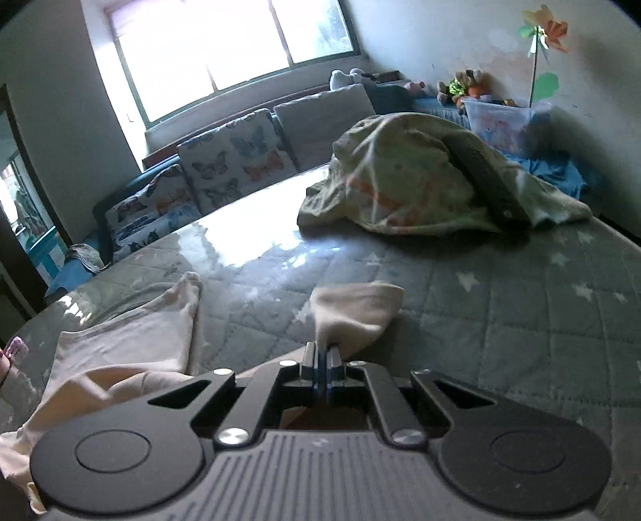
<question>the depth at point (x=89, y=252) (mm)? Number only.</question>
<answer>1369</answer>
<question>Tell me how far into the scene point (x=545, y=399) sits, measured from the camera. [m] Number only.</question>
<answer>0.135</answer>
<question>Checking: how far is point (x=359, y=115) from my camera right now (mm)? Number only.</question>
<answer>1679</answer>
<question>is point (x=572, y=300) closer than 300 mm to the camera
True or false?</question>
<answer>true</answer>
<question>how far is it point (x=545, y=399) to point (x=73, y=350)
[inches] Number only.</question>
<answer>21.8</answer>
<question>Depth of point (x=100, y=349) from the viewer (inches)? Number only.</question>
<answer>12.3</answer>
